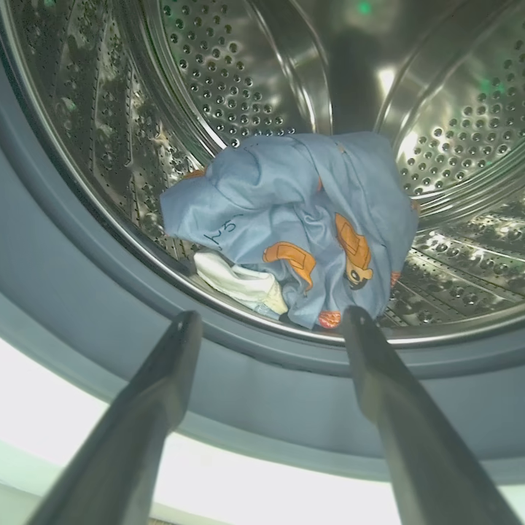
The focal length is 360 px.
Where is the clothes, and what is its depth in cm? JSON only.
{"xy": [289, 219], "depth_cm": 20.1}
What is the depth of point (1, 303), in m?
0.122
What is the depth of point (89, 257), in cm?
16.3
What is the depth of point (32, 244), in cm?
13.7
